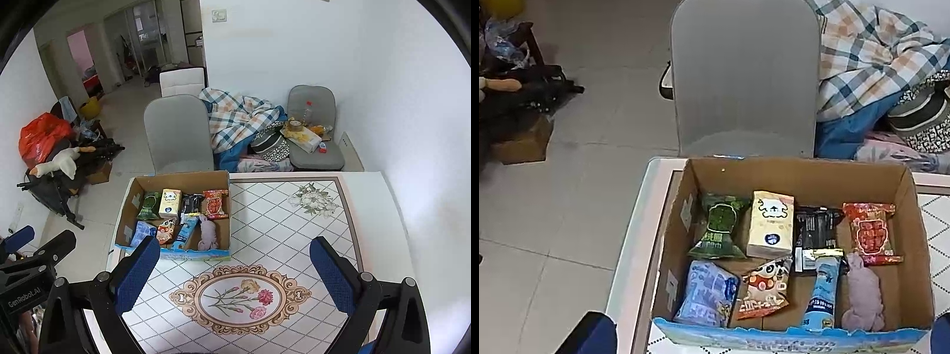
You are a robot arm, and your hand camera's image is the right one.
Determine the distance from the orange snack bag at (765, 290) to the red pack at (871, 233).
Approximately 18.0 centimeters.

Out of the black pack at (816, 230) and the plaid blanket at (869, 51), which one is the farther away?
The plaid blanket is farther.

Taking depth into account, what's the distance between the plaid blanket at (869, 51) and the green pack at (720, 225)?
Roughly 82.7 centimeters in a straight line.

